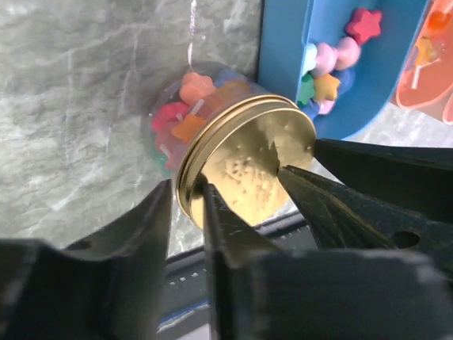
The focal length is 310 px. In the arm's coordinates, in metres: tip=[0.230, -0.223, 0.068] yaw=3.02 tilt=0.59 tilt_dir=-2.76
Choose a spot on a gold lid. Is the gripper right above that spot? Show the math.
Gold lid: pixel (250, 157)
Going straight down, the gripper lands at: (186, 188)
Offset right in the picture ≈ 0.034 m
Offset up in the picture ≈ 0.009 m
Picture right, in the arm's axes = (cos(yaw), sin(yaw)) = (cos(3.02), sin(3.02)) = (-0.993, 0.121)
Picture up, in the arm's axes = (-sin(yaw), cos(yaw)) = (-0.121, -0.993)
Move = offset right · picture right + offset up · picture up = 0.034 · (-0.993, 0.121) + 0.009 · (-0.121, -0.993) = (-0.035, -0.005) m
Goal = tip + move = (0.230, -0.223) + (-0.035, -0.005) = (0.195, -0.228) m
Length of the move = √((-0.035)² + (-0.005)²) = 0.035 m
Lined up (within 0.02 m)? 0.035 ≥ 0.02, so no
